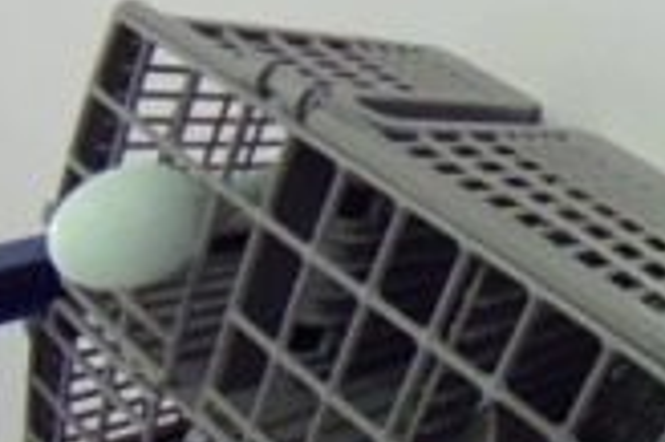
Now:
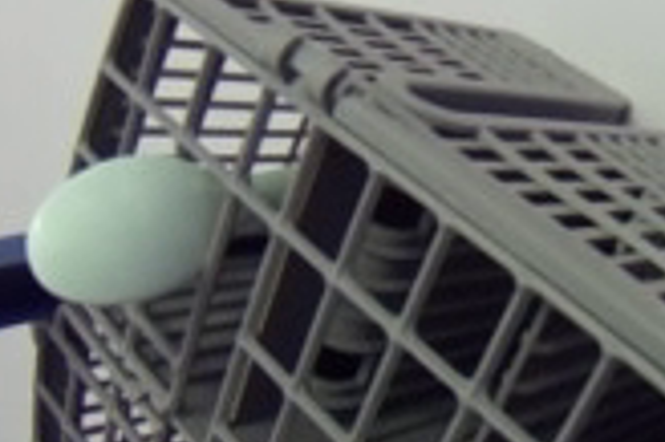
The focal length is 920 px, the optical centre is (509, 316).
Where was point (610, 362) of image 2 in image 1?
[536, 304]
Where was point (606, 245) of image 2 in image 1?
[528, 219]
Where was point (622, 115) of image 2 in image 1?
[534, 116]
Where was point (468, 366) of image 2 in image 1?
[424, 318]
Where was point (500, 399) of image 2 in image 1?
[451, 343]
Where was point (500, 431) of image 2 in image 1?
[452, 366]
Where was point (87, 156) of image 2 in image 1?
[78, 168]
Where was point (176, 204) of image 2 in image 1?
[168, 205]
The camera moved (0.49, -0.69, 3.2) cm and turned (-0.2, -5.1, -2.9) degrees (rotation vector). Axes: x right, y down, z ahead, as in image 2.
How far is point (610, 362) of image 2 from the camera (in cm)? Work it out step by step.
Same point in image 1: (536, 304)
Lens distortion: small
Corrected for the turn = (536, 304) rotated by (0.2, 5.1, 2.9) degrees = (619, 304)
Shift in y = 304 - 362 = -58 px
Pixels from centre = 304 - 316 = -12 px
Depth = (focal length * move down - pixels from centre * move ahead) / shift = (920 * (-0.69) - (-12) * 3.2) / (-58) = (-634.8 - (-38.4)) / (-58) = -596.4 / (-58) = 10.3 cm
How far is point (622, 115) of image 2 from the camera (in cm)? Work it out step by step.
Same point in image 1: (534, 116)
Lens distortion: small
Corrected for the turn = (534, 116) rotated by (0.2, 5.1, 2.9) degrees = (627, 115)
Shift in x = 627 - 622 = 5 px, too small to triangulate
Depth by eye: about 22.6 cm
